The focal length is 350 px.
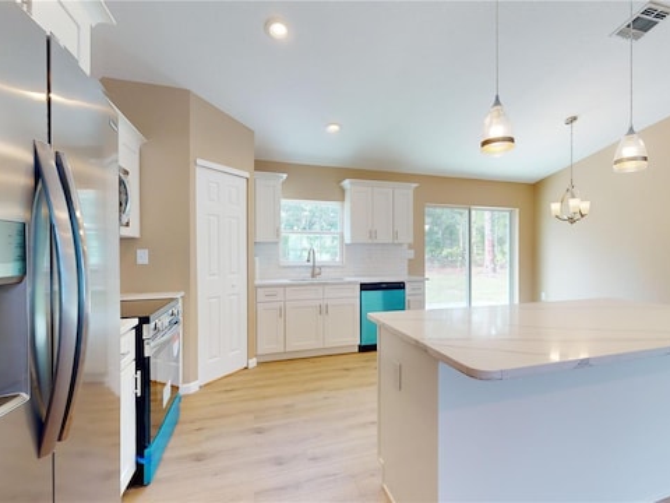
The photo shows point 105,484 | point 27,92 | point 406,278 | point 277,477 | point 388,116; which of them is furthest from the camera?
point 406,278

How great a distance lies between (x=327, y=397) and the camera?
2981 mm

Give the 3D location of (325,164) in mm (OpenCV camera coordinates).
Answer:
(-94, -1174, 4744)

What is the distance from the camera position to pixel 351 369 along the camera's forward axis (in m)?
3.65

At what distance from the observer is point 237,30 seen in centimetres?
246

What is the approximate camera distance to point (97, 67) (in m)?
2.88

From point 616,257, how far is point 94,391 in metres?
5.56

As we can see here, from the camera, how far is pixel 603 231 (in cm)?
455

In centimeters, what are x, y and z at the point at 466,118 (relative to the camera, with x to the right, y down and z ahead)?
(144, -144, 366)

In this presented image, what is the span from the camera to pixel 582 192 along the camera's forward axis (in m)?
4.82

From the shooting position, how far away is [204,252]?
3.30 meters

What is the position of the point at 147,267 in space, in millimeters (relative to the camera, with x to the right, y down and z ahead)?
(-1557, 134, 3111)

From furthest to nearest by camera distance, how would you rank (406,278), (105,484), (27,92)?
(406,278)
(105,484)
(27,92)

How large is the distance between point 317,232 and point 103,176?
3600mm

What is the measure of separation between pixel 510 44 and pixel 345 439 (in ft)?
10.4

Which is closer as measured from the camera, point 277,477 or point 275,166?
point 277,477

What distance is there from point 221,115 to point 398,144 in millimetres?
2032

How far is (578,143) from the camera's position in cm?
431

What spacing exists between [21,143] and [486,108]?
368 centimetres

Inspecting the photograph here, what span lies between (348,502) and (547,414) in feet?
3.47

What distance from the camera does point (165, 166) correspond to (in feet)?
10.3

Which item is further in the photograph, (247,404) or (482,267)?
(482,267)

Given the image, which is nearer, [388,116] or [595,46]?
[595,46]
